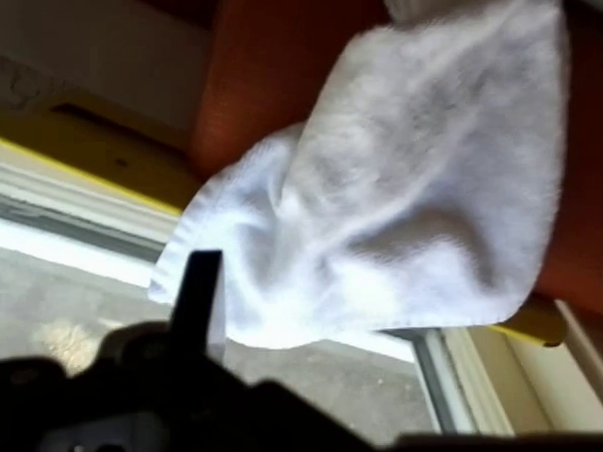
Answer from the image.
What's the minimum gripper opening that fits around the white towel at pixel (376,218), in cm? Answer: approximately 16.4 cm
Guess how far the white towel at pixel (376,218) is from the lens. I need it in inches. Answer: approximately 15.6 in
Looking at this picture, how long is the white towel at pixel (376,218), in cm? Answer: approximately 25.1 cm
